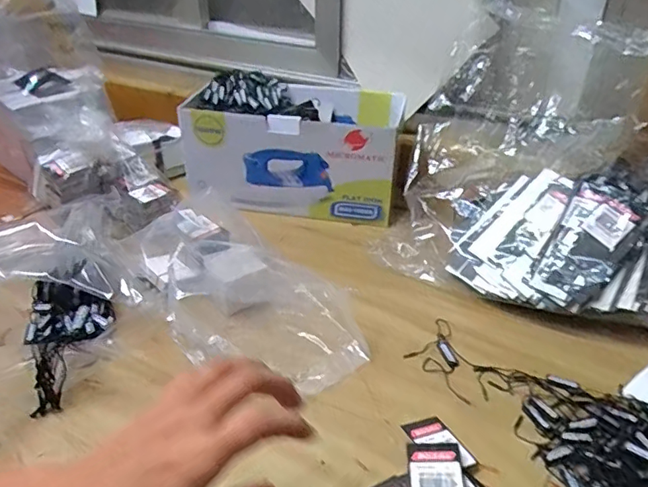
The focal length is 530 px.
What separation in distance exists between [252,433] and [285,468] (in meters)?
0.147

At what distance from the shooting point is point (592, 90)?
65.0cm

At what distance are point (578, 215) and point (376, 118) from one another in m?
0.300

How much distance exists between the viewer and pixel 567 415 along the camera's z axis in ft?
1.391

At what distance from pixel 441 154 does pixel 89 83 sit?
18.50 inches

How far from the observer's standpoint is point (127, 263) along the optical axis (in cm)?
56.7

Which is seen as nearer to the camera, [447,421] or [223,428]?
[223,428]

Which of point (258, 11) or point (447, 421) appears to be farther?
point (258, 11)

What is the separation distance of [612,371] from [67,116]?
2.153 ft

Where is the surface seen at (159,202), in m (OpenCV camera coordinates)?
(-0.196, -0.048, 0.628)

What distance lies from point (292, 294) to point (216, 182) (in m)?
0.242

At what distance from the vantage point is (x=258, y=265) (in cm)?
51.0

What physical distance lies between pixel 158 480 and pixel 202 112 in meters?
0.473

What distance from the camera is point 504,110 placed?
62.6 centimetres

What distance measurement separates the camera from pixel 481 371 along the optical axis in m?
0.468

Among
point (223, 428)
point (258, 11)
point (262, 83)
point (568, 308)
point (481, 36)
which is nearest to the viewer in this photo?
point (223, 428)

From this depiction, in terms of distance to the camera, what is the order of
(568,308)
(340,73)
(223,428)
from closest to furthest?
(223,428)
(568,308)
(340,73)

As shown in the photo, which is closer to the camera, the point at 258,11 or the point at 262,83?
the point at 262,83

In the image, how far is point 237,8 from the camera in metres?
1.004

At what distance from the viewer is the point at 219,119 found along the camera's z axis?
64.0 cm

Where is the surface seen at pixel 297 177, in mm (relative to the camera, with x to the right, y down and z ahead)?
(-34, -83, 664)

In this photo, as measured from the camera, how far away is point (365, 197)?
0.659 meters

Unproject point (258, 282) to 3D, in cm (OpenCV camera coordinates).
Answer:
(-6.3, 3.8, 51.3)
